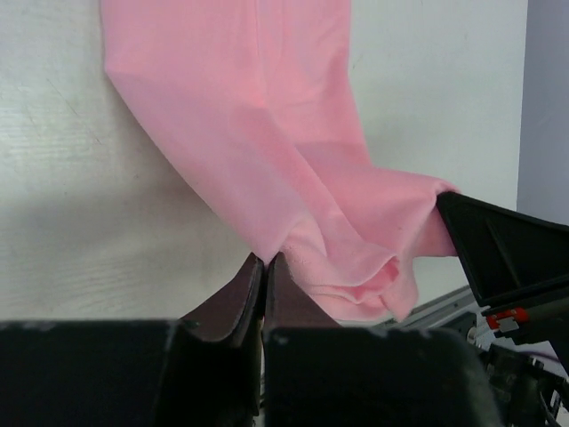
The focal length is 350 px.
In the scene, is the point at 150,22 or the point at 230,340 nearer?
the point at 230,340

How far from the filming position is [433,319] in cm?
46.4

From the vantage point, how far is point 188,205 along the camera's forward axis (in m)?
0.270

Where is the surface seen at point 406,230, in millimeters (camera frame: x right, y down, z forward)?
(83, 9, 233)

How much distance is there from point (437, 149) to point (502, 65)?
206mm

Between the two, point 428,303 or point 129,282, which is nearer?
point 129,282

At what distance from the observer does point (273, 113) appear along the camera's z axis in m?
0.291

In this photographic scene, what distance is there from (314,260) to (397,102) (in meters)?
0.300

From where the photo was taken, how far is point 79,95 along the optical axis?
222 millimetres

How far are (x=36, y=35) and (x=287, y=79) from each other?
178mm

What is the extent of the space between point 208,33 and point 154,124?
0.084 metres

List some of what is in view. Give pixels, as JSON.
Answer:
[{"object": "pink shirt", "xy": [356, 267]}]

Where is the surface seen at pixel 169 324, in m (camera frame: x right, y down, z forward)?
(-0.011, 0.010, 0.034)

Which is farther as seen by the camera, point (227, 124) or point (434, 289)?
point (434, 289)

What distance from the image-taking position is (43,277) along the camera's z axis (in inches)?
8.70

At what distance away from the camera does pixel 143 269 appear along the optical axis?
0.256 m

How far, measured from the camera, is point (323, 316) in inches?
3.07

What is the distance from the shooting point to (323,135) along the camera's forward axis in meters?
0.321
